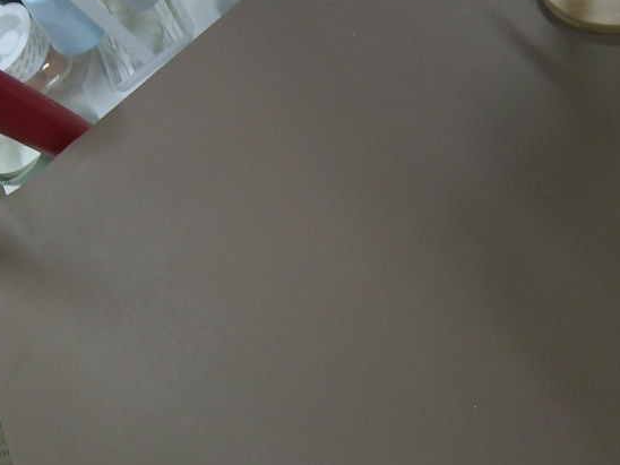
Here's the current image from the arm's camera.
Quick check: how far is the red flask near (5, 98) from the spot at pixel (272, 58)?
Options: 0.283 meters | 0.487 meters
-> 0.283 meters
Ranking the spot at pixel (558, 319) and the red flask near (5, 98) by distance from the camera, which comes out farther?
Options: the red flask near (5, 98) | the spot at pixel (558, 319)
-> the red flask near (5, 98)
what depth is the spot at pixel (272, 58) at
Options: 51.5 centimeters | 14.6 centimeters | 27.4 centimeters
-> 51.5 centimeters
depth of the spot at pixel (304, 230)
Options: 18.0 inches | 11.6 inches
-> 18.0 inches
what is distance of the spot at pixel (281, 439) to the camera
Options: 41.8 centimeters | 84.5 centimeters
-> 41.8 centimeters
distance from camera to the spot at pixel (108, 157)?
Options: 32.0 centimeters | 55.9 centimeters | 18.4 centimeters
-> 55.9 centimeters
